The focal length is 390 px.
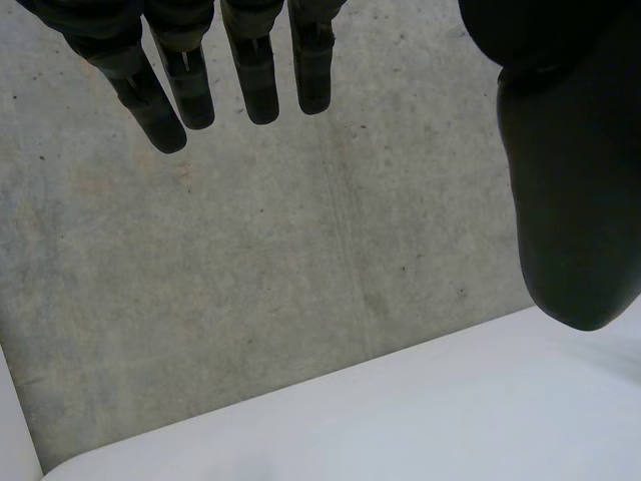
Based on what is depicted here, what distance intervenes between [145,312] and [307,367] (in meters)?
0.29

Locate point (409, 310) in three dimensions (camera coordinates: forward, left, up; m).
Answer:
(0.754, -0.168, -0.127)

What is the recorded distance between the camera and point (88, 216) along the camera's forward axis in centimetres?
61.3

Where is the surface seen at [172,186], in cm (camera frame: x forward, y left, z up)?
(64.0, 24.2, 9.3)

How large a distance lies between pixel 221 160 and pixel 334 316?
1.102 ft

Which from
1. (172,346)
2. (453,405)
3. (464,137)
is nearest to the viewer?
(453,405)

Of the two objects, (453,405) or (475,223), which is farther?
(475,223)

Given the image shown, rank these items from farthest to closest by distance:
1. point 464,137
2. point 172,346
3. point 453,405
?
1. point 464,137
2. point 172,346
3. point 453,405

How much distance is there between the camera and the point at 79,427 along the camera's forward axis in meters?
0.63

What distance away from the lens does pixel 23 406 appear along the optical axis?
1.992 feet

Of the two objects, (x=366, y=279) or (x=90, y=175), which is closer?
(x=90, y=175)

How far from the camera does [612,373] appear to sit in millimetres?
577

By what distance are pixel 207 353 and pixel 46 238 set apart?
30.9 cm

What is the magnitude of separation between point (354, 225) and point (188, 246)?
11.39 inches

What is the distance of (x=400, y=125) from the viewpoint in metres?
0.73

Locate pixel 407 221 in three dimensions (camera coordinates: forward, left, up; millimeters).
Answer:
(742, -161, 41)

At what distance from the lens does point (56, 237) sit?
0.60 m

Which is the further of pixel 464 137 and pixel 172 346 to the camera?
pixel 464 137

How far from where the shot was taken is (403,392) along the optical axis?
2.023 ft

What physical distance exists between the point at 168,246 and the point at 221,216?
98mm

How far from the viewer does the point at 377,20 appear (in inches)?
27.64

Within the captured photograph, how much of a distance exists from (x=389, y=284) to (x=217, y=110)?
16.94 inches

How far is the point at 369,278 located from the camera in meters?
0.73
